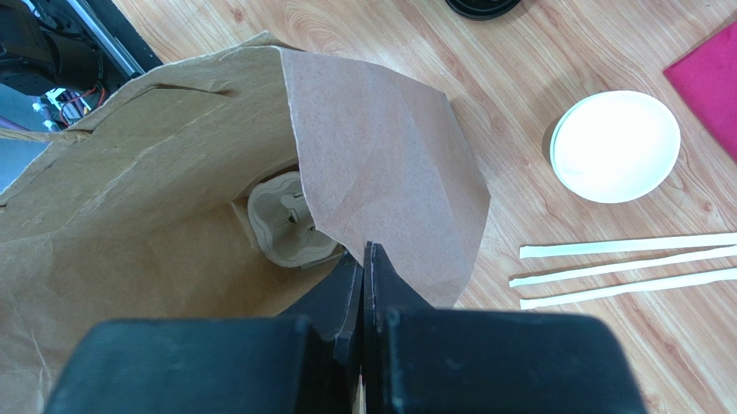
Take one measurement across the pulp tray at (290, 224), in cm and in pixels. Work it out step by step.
True span ≈ 11.6 cm
Edges: (263, 182), (310, 266)
Span in the image = √((310 − 263)² + (266 − 182)²) = 96 px
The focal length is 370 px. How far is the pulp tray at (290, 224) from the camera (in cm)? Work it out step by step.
Distance = focal length × true span ÷ span in the image = 370 × 11.6 ÷ 96 = 44.7 cm
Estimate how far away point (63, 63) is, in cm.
42.5
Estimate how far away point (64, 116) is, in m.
0.505
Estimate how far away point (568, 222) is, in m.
0.407
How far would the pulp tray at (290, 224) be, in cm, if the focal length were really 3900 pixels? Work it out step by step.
Distance = focal length × true span ÷ span in the image = 3900 × 11.6 ÷ 96 = 471.2 cm
